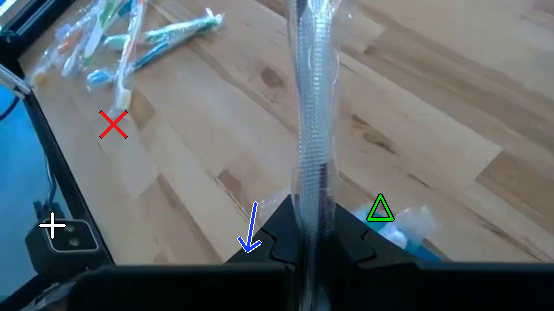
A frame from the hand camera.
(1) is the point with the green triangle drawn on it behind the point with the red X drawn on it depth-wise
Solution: no
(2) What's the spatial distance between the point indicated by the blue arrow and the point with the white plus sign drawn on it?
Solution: around 29.8 centimeters
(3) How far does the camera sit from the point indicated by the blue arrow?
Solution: around 6.2 centimeters
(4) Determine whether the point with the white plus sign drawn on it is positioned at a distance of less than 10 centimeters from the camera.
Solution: no
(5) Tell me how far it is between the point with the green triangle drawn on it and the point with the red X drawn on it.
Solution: around 33.1 centimeters
